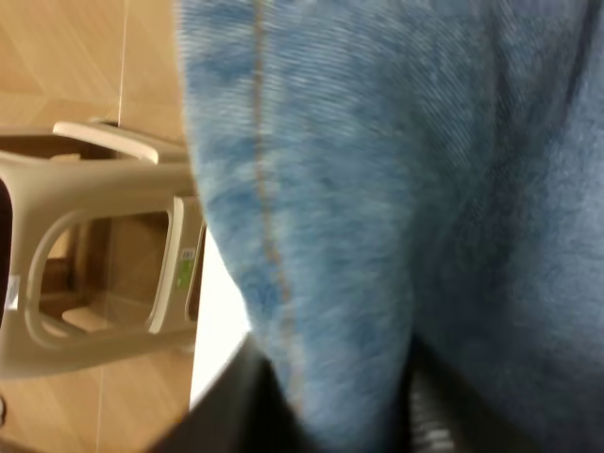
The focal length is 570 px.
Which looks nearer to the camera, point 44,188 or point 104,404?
point 44,188

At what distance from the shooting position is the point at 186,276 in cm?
80.2

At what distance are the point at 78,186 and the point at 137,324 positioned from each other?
0.856 feet

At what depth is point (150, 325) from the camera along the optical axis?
2.611 feet

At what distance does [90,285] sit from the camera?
0.87m

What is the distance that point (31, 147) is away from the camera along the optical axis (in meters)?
0.74

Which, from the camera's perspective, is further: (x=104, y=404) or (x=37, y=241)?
(x=104, y=404)

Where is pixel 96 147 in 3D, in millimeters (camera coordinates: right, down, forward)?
(-283, -103, 799)

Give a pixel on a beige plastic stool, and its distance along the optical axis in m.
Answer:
(85, 256), 0.870 m

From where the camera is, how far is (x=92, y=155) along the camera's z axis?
31.58 inches

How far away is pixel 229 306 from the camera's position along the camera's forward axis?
24.0 cm

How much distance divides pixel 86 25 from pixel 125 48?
0.241 ft

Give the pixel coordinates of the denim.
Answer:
(396, 189)

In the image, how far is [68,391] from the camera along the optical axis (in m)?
1.03

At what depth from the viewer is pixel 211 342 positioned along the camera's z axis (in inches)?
9.75

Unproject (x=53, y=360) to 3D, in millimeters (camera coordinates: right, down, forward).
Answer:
(-280, 157, 656)

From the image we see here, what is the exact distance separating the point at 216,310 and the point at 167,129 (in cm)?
56.1

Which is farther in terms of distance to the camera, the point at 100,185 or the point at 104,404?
the point at 104,404

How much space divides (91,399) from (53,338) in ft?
1.35
